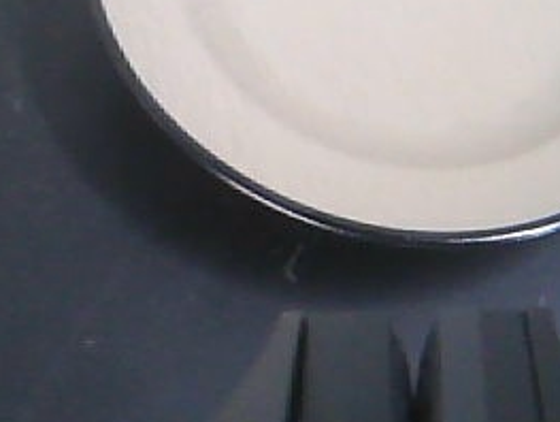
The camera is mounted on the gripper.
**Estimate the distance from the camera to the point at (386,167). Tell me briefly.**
About 32.7 cm from the camera.

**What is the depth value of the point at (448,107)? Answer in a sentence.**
Its depth is about 35.0 cm.

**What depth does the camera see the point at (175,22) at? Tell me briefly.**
Looks like 34.5 cm.

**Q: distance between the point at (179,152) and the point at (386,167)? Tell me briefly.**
Estimated: 9.4 cm.

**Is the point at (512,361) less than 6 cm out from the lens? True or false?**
false

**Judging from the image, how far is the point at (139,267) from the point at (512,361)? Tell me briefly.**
Somewhere around 27.6 cm.

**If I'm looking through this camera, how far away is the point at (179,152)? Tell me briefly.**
Approximately 38.9 cm.

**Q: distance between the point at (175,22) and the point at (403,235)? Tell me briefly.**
Just about 10.6 cm.

